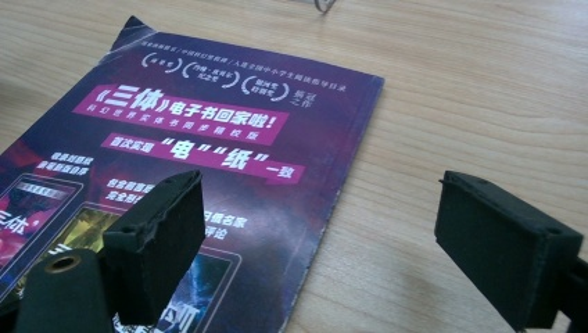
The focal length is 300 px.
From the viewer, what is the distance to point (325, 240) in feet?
0.425

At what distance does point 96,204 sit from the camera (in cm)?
14.4

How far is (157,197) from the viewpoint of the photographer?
75mm

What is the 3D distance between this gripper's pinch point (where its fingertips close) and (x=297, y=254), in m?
0.031

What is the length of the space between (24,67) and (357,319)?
11.73 inches

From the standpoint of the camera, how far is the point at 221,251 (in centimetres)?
12.4

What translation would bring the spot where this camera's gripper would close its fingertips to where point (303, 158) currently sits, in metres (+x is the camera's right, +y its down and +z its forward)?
(-0.004, -0.010, 0.033)

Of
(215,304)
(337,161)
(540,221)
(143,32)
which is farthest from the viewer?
(143,32)

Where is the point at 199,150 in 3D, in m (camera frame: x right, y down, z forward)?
(-0.049, -0.008, 0.156)

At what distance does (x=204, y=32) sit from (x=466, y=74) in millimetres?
184

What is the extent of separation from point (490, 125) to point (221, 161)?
137mm

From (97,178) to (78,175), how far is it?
0.012 metres

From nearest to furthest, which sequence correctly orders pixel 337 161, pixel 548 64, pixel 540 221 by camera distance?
pixel 540 221 → pixel 337 161 → pixel 548 64

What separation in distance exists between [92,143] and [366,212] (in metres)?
0.153

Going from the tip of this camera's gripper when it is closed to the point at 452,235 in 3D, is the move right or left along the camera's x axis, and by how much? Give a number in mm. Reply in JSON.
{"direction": "right", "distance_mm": 35}

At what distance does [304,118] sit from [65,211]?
0.412 feet

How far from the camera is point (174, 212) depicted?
72 millimetres

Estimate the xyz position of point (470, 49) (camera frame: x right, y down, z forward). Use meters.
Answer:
(0.109, -0.072, 0.184)

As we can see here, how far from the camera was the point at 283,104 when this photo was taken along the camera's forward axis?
167 mm

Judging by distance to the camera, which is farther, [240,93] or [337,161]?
[240,93]

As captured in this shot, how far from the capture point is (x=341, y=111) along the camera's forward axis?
0.160 metres

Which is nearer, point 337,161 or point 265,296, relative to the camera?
point 265,296

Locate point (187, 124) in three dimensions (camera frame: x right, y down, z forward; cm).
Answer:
(-5.8, -2.3, 16.7)

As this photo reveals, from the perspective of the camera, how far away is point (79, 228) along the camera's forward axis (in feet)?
0.453

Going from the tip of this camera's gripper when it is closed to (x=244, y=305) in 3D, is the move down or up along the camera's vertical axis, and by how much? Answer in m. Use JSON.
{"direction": "down", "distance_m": 0.046}

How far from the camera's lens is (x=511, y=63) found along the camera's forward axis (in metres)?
0.174

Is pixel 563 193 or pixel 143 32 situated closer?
pixel 563 193
